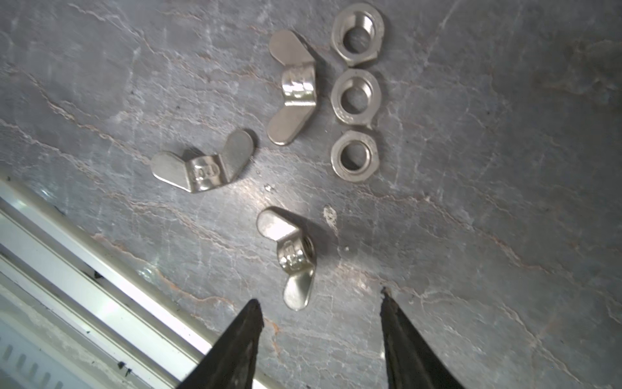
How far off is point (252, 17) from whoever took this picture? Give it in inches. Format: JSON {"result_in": 4.6}
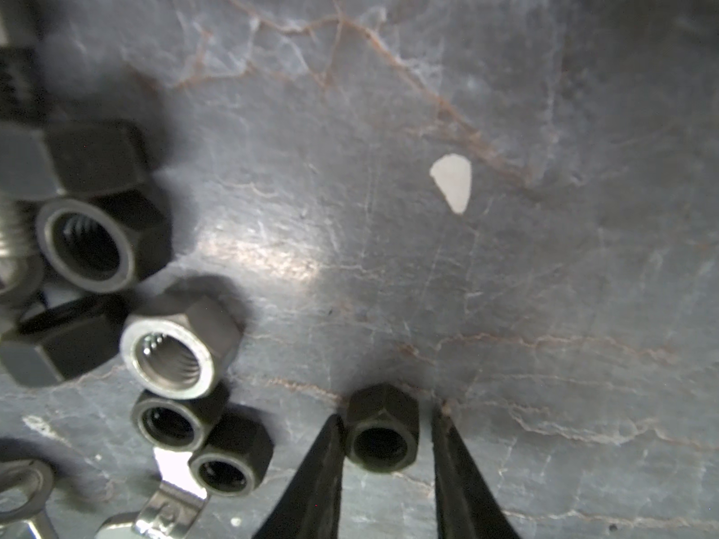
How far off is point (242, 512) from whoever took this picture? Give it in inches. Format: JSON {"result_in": 5.0}
